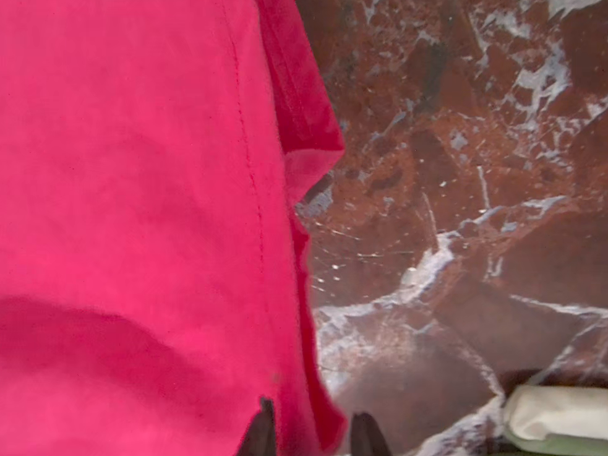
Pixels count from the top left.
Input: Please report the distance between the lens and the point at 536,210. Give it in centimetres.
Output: about 20.2 centimetres
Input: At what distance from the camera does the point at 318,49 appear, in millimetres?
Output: about 179 millimetres
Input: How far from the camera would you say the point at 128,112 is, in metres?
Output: about 0.168 metres
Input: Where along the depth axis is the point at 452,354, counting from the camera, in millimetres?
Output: about 214 millimetres
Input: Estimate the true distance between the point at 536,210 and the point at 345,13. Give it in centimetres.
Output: about 12.7 centimetres
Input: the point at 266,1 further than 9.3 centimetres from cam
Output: yes
